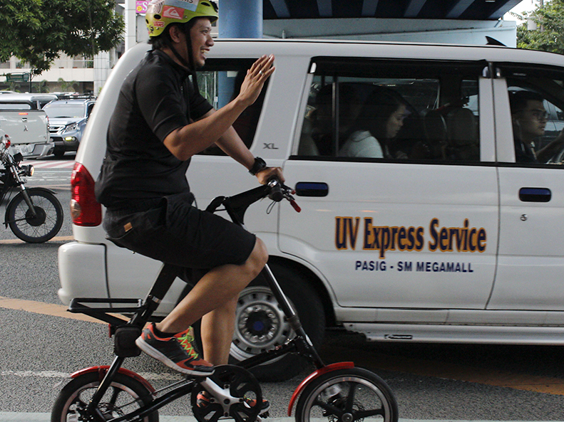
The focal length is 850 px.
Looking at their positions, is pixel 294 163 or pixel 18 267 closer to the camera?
pixel 294 163

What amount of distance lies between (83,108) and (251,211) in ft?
76.7

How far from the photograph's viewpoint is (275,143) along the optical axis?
4602mm

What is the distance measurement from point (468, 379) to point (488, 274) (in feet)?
2.25

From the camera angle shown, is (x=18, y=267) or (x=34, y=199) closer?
(x=18, y=267)

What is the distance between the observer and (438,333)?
456 centimetres

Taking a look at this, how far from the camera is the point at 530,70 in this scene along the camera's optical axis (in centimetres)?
463

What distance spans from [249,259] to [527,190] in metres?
1.93

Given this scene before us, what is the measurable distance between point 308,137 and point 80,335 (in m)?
2.26

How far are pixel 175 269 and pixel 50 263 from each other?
5.36m

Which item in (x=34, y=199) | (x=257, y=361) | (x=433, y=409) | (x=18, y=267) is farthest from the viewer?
(x=34, y=199)

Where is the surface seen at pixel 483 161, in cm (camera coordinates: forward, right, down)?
(456, 109, -27)

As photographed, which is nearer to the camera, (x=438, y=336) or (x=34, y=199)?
(x=438, y=336)

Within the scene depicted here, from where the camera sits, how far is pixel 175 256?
3237mm

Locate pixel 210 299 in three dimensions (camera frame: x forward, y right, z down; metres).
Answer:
(3.28, -0.27, 0.34)

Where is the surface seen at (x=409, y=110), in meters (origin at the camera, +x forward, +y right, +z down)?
(4.63, 0.70, -0.55)

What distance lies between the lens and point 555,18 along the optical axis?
46.5m

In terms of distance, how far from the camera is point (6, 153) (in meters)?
9.47

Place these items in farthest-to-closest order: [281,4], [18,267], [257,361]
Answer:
[281,4]
[18,267]
[257,361]

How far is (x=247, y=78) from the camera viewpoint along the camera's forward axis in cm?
288

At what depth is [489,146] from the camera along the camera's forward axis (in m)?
4.58

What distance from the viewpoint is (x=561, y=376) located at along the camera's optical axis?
16.0 ft

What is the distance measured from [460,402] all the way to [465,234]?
0.88 meters
